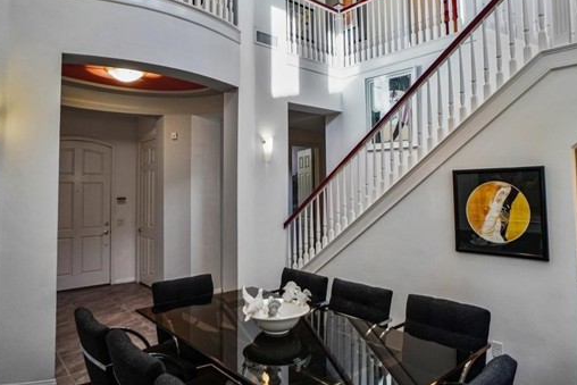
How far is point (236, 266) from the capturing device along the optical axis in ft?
13.9

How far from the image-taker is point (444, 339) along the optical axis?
2328 millimetres

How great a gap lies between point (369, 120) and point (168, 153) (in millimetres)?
3046

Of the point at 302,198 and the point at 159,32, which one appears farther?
the point at 302,198

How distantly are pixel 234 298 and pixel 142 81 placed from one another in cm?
334

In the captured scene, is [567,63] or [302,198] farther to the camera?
[302,198]

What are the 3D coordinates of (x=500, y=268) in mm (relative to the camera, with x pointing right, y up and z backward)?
(1625, -579, -2801)

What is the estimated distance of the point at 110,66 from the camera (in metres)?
3.34

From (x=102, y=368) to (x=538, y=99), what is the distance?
3304 millimetres

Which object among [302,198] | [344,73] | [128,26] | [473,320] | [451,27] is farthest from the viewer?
[302,198]

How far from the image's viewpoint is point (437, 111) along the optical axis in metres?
3.17

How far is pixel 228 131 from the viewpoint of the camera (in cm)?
433

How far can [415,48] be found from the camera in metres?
4.72

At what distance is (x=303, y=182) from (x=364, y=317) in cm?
543

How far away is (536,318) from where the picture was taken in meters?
2.64

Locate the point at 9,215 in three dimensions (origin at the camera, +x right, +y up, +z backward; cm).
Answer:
(-221, -17, -292)

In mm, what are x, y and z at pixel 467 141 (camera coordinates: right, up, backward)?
(1478, 426, -2963)

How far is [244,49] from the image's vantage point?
4256 mm

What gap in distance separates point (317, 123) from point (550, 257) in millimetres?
4398

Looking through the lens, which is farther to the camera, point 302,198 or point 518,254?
point 302,198

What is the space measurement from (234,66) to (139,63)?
3.68 feet

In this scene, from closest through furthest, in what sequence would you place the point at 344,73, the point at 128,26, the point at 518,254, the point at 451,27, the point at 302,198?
1. the point at 518,254
2. the point at 128,26
3. the point at 451,27
4. the point at 344,73
5. the point at 302,198

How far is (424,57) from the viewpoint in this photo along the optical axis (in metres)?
4.65
